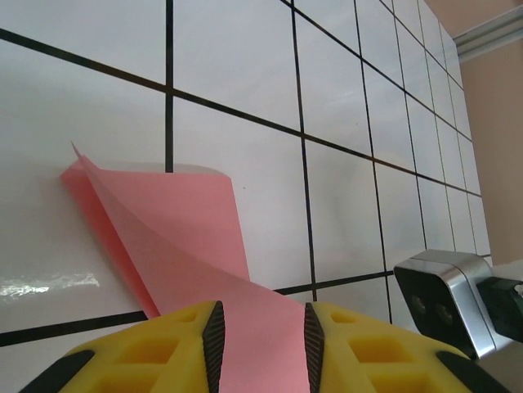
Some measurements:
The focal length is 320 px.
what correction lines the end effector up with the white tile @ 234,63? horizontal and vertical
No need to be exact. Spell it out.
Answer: left: one inch / up: two inches
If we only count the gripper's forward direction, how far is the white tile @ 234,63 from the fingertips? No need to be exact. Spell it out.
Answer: five inches
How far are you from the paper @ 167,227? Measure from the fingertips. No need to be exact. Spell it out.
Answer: three inches
